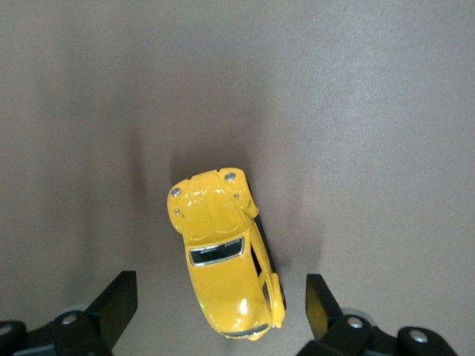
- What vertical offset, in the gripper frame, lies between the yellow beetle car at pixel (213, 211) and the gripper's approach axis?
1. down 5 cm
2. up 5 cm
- 2
